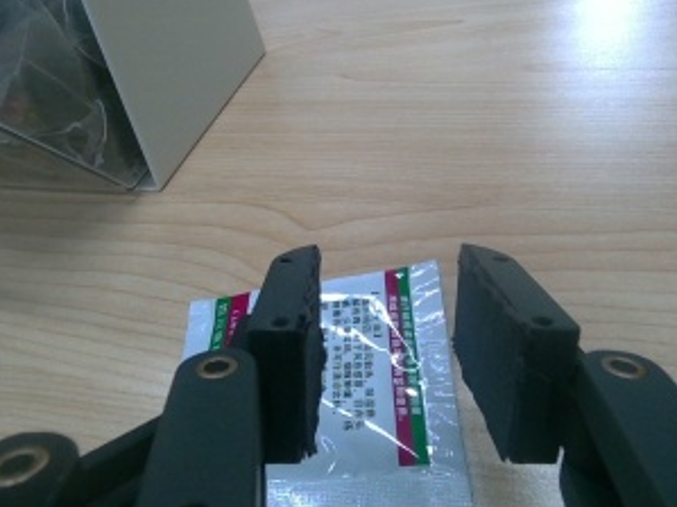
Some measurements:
**Question:** How far away from the viewer does the spot at pixel column 333, row 268 sit?
**Answer:** 173 mm

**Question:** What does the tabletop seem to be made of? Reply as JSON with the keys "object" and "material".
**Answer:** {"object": "tabletop", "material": "wood or wood-look laminate"}

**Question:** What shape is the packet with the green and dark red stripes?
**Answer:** It looks flat and roughly rectangular.

**Question:** closer to camera: the silver sachet near column 367, row 404 or the spot at pixel column 1, row 336?
**Answer:** The silver sachet near column 367, row 404

**Question:** Would you say the spot at pixel column 465, row 494 or the spot at pixel column 553, row 118 is farther from the camera?
**Answer:** The spot at pixel column 553, row 118

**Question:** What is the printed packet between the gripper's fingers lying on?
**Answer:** The packet is lying on a table with a light wood-grain surface.

